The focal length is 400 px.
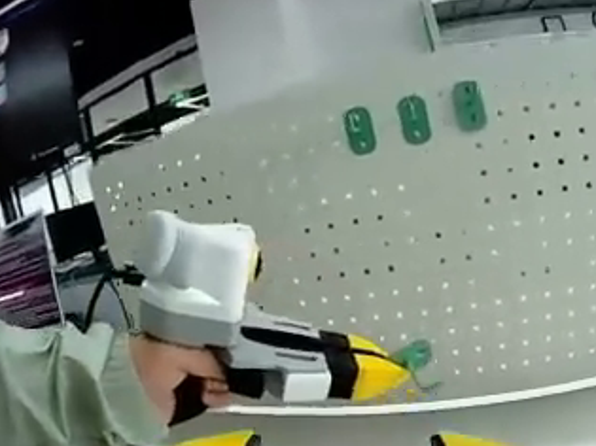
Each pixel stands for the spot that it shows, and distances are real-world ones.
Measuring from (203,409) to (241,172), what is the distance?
0.791ft

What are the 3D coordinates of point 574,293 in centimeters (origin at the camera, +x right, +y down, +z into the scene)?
(27.2, 6.7, 32.4)

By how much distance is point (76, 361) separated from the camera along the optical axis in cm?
19.9

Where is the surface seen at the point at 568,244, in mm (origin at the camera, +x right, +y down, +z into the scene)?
(255, 17, 317)

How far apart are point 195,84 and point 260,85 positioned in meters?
1.297

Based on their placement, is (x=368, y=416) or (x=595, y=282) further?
(x=368, y=416)

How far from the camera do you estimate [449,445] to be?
8.9 centimetres

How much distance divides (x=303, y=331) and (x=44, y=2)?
72.4 centimetres

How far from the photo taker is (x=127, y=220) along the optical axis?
19.17 inches

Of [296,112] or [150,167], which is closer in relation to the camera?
[296,112]

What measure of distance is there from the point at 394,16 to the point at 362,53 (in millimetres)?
374

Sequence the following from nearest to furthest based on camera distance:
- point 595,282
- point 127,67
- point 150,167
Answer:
point 595,282, point 150,167, point 127,67

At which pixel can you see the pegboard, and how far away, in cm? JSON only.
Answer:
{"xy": [470, 239], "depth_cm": 35.0}

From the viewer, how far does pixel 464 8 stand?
6.796 ft

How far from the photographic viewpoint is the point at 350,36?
267.3 cm

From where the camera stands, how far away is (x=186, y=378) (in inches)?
9.37

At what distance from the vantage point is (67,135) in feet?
1.916

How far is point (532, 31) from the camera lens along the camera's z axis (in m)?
2.256
